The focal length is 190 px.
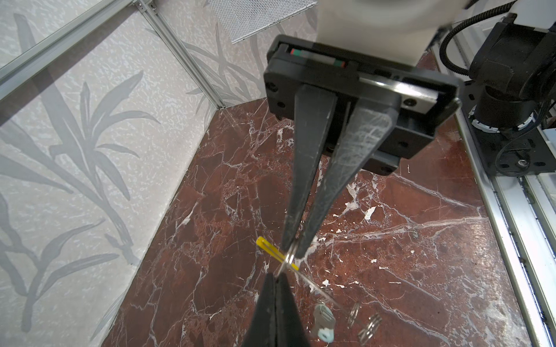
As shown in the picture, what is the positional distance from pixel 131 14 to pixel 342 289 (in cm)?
84.0

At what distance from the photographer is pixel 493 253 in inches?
9.95

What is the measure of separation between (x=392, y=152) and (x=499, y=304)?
0.26m

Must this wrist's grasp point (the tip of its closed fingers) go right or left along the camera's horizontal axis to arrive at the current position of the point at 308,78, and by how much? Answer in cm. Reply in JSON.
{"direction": "right", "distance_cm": 1.7}

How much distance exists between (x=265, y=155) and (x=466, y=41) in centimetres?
52.3

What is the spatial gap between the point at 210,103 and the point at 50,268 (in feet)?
2.12

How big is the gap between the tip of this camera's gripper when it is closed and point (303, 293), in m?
0.27

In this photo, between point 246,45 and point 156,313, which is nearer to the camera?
point 156,313

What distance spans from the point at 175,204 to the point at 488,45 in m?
0.71

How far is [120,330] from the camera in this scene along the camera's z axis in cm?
43.3

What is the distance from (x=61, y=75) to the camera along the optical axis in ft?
1.43

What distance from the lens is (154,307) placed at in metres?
0.43

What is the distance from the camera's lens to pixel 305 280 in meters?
0.32

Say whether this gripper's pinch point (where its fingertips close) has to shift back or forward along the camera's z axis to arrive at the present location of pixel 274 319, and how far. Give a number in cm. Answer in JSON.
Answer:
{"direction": "back", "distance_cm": 2.7}

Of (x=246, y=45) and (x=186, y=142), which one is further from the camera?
(x=186, y=142)

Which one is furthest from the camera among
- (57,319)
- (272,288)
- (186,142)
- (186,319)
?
(186,142)

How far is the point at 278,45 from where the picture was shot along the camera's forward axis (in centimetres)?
11.7

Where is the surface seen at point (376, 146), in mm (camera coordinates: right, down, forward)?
(48, -12, 94)

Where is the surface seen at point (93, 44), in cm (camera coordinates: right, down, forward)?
(-46.2, -30.1, 48.9)

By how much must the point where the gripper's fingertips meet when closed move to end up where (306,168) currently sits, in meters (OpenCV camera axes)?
(0.015, -0.053, 0.004)

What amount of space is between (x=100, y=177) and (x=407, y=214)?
0.68 meters

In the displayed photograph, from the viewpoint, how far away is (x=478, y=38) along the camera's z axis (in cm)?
43.1

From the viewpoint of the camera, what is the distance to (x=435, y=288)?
0.26 metres

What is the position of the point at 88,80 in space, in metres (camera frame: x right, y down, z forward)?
(-0.463, -0.212, 0.477)

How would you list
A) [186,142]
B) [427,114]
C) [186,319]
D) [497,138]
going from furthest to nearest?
1. [186,142]
2. [186,319]
3. [497,138]
4. [427,114]

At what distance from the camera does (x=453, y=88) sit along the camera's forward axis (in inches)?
3.73

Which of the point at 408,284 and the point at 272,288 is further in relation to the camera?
the point at 408,284
